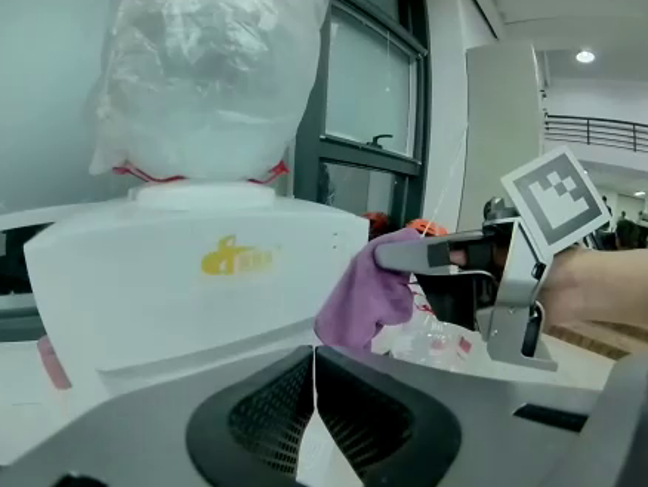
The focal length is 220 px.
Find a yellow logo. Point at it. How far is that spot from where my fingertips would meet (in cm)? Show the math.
Where the fingertips would meet: at (325, 340), depth ≈ 11.0 cm
Yellow logo: at (237, 256), depth ≈ 15.6 cm
Forward = object depth − fingertip depth = 15.6 − 11.0 = 4.6 cm
Right of the fingertips ≈ -6.0 cm
Down from the fingertips ≈ -4.0 cm
Distance = √(forward² + right² + down²) = √(4.6² + (-6.0)² + (-4.0)²) = 8.6 cm
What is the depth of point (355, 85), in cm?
98.2
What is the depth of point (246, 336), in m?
0.174
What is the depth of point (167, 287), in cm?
13.1
